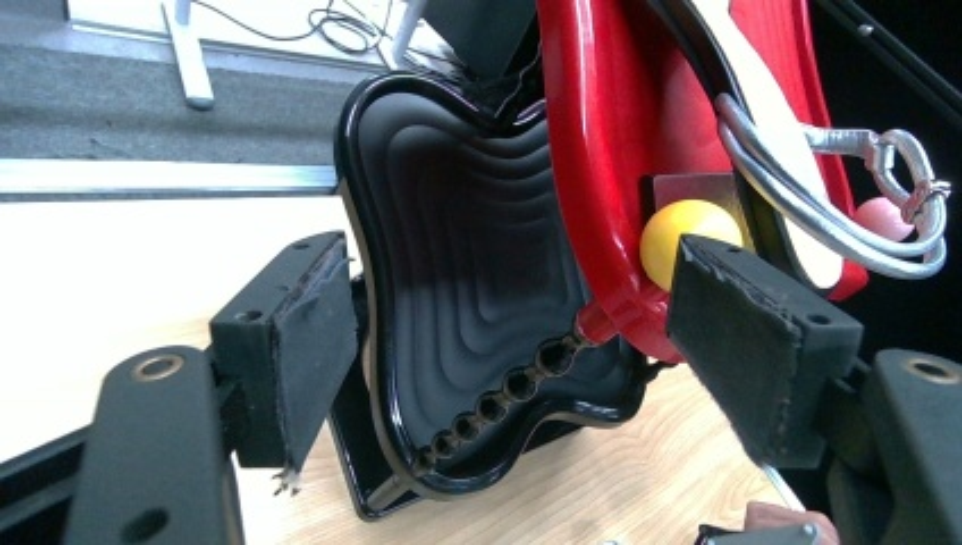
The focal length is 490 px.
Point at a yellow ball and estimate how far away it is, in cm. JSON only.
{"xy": [690, 216], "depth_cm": 15.9}
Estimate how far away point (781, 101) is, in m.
0.19
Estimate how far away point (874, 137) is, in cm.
18.8
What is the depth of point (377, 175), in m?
0.34
